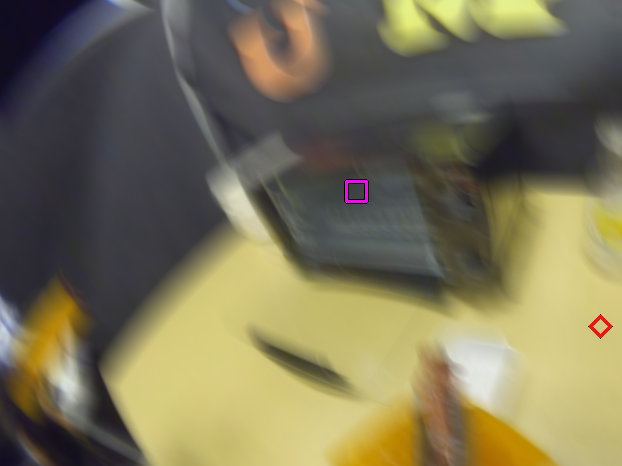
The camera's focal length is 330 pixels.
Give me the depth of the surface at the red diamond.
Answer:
roughly 8 inches
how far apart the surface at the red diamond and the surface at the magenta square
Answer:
roughly 19 inches
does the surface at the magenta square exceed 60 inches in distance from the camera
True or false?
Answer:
false
